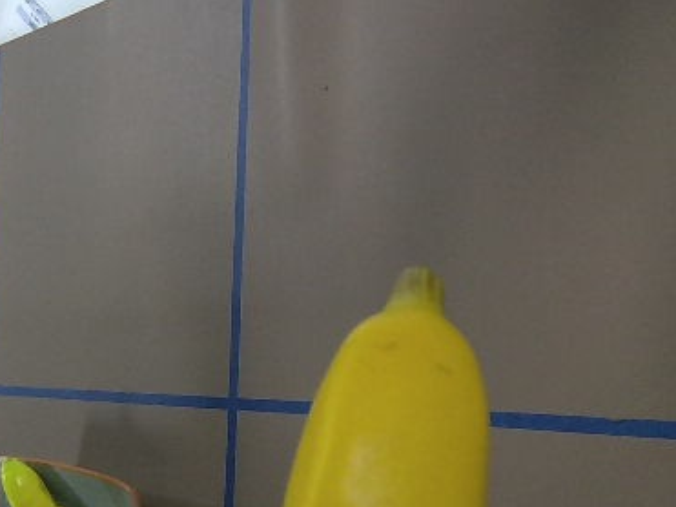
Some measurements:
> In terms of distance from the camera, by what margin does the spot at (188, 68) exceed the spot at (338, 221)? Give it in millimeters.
126
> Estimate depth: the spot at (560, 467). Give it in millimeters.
514
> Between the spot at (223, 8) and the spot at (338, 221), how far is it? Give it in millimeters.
243
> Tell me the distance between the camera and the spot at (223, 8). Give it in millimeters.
747
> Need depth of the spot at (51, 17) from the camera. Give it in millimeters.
1095
